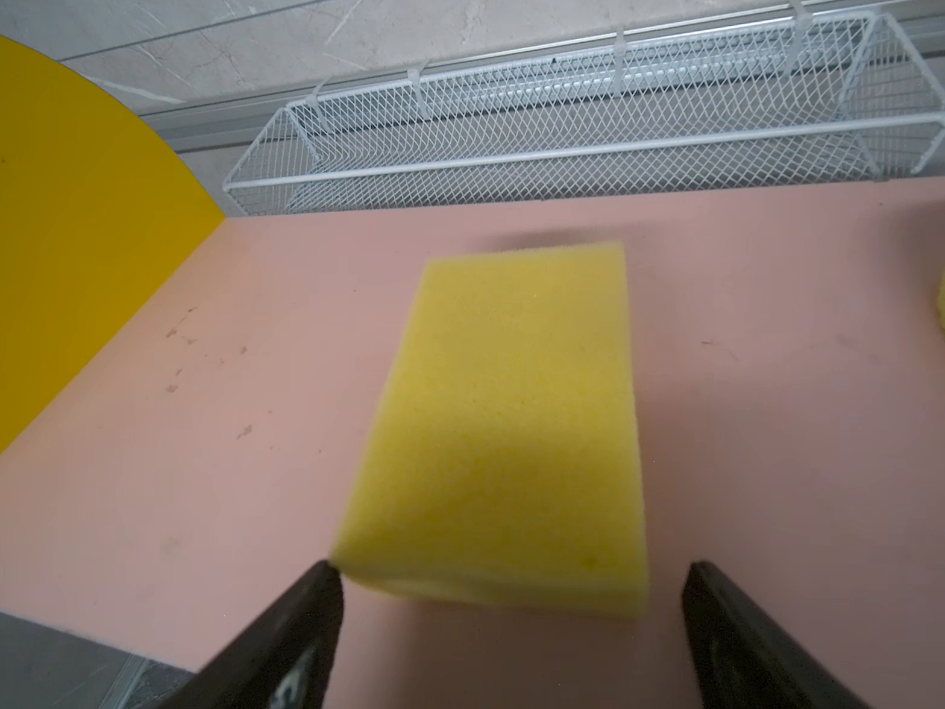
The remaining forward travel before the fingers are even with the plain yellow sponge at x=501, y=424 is 1.8 cm.
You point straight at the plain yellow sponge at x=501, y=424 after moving 0.5 cm left and 2.8 cm up.
